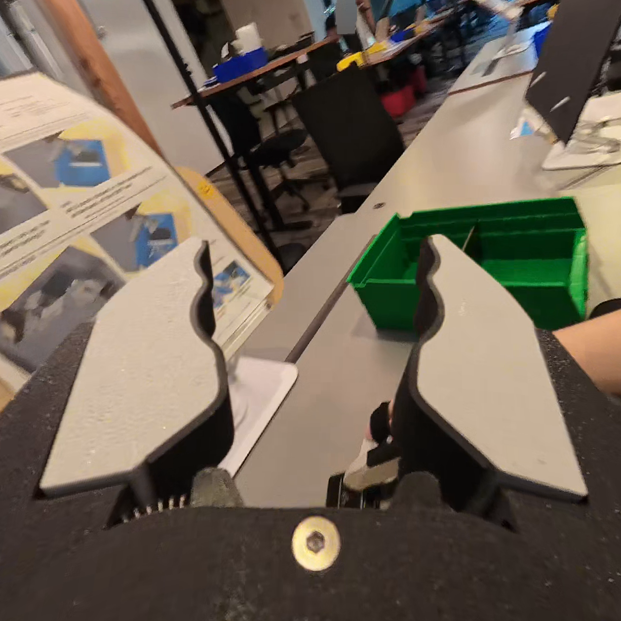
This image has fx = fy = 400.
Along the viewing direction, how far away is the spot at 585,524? Depth: 5.8 centimetres.
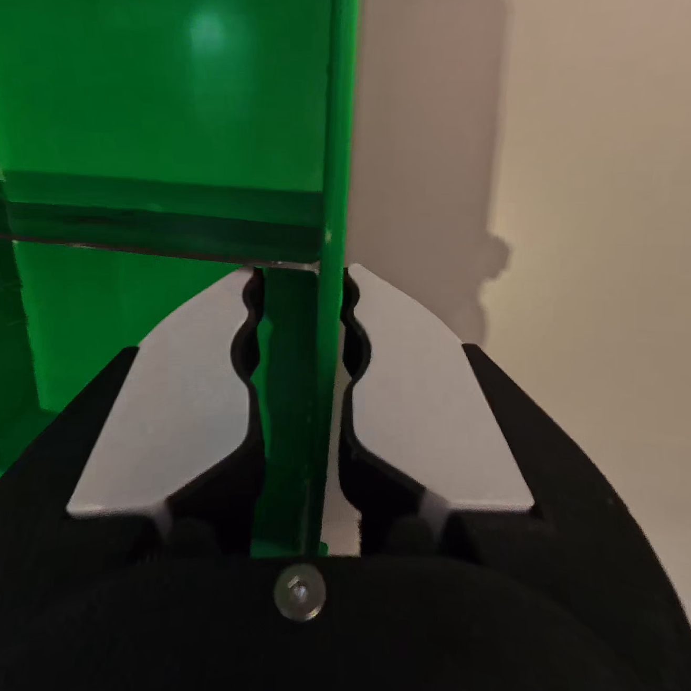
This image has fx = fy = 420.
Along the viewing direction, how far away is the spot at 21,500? Depth: 6.3 centimetres.
